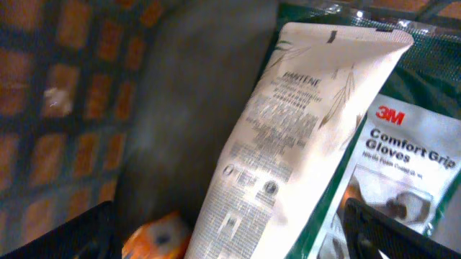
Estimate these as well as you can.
**Question:** Is the tube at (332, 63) leftward or rightward of the gripper?
(A) left (B) right
**Answer:** (B) right

**Question:** What distance along the pointing axis separates the jaws from the tube?
(A) 16.1 cm (B) 9.9 cm (C) 6.1 cm (D) 3.8 cm
**Answer:** (C) 6.1 cm

